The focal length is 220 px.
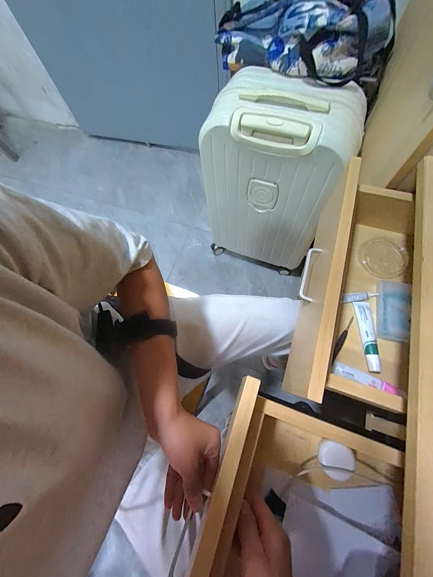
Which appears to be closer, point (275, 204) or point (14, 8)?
point (275, 204)

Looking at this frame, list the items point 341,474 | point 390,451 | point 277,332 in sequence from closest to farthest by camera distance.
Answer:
point 390,451 < point 341,474 < point 277,332

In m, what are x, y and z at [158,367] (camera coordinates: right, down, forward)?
(-0.075, 0.102, 0.286)

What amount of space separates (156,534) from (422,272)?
581mm

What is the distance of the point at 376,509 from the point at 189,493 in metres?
0.253

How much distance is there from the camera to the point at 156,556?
37.2 centimetres

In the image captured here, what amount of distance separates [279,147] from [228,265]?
631 millimetres

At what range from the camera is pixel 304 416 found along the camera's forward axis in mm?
282

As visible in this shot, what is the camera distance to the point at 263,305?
49.1 cm

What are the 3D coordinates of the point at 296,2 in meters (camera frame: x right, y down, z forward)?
(0.195, -0.698, 0.542)

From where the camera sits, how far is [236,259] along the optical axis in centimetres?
112.5

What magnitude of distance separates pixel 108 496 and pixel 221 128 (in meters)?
0.718

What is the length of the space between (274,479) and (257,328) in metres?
0.246

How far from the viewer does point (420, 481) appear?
0.203 m

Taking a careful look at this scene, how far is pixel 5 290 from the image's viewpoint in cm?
15.0

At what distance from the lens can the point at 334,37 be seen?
19.95 inches

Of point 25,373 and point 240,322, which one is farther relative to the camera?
point 240,322

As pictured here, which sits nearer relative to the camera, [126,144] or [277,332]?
[277,332]

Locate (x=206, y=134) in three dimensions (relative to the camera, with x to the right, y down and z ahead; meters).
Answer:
(-0.027, -0.406, 0.583)

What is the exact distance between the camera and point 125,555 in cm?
71.0

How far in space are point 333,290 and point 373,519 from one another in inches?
12.13

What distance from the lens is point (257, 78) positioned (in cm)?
59.7

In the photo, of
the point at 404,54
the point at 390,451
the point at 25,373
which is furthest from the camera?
the point at 404,54
